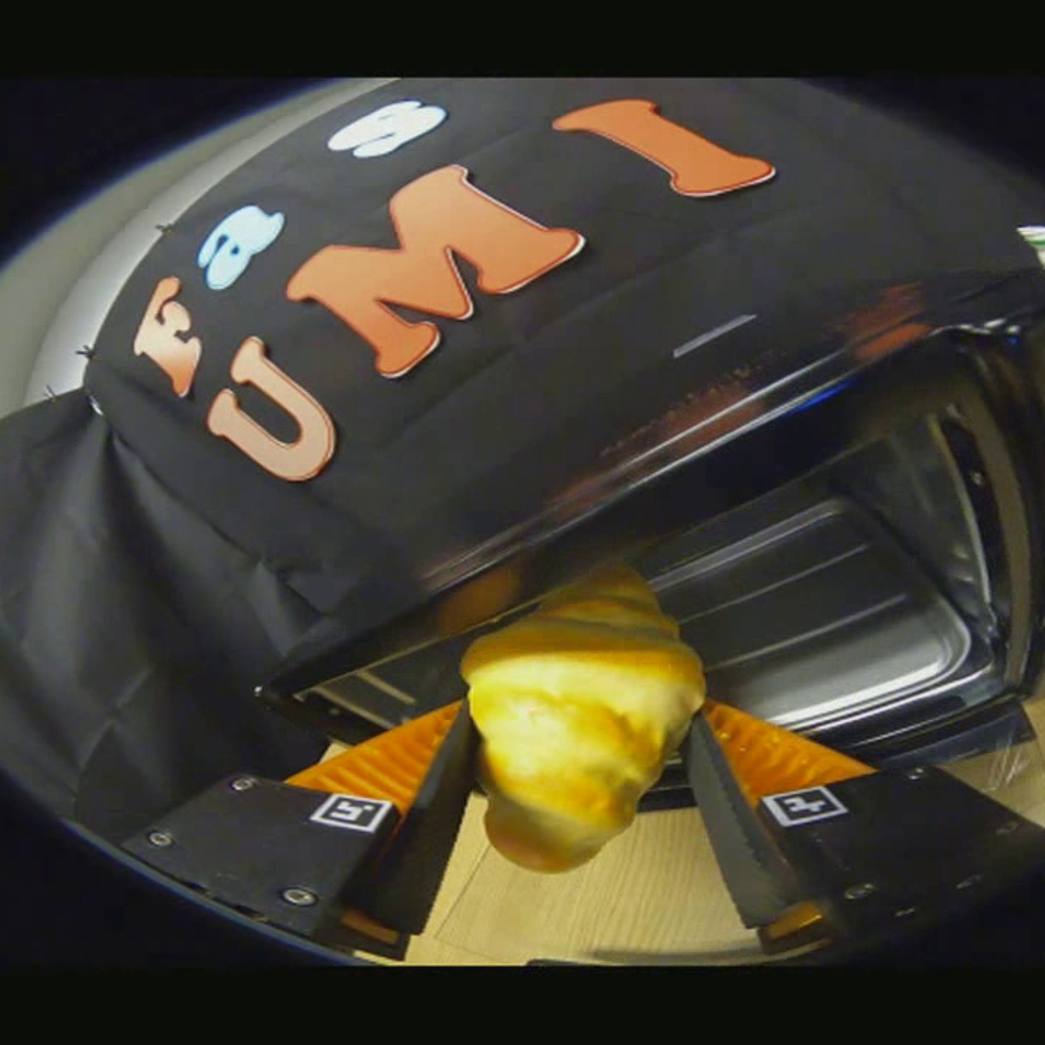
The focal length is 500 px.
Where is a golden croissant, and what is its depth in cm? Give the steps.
Location: (578, 711)
Edges: (482, 781), (694, 652)
Size in the image = √((694 - 482)² + (781 - 652)²) = 248 px
True size ≈ 6.4 cm
Distance from the camera = focal length × true size / size in the image = 500 × 6.4 / 248 = 12.9 cm
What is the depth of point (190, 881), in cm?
5.4
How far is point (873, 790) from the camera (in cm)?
7.5
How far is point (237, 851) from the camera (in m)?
0.07
